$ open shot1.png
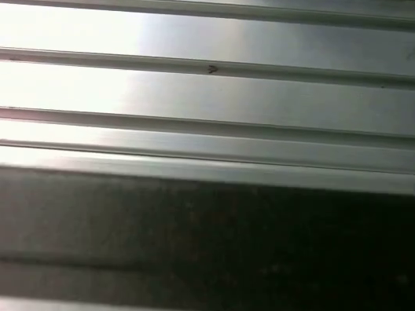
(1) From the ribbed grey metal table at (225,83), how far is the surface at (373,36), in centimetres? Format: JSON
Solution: {"answer_cm": 10.4}
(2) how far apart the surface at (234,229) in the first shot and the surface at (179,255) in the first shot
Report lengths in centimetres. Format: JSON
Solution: {"answer_cm": 3.8}
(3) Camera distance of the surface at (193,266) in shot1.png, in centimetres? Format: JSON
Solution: {"answer_cm": 19.4}
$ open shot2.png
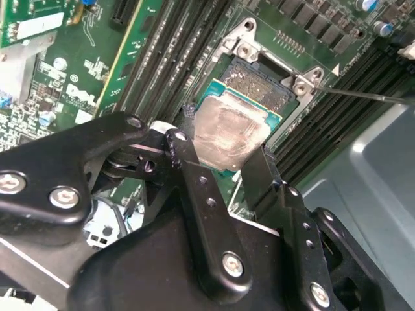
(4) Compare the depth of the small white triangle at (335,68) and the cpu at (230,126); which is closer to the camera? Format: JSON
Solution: {"answer": "cpu"}
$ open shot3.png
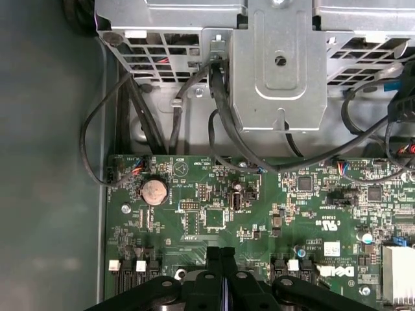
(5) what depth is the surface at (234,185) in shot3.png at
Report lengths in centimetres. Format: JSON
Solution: {"answer_cm": 20.1}
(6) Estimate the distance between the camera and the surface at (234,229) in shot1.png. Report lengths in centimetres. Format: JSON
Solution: {"answer_cm": 19.8}
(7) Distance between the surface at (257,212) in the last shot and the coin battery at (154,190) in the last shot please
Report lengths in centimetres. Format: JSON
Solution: {"answer_cm": 8.5}
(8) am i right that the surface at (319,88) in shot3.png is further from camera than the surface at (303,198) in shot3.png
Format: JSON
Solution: {"answer": false}
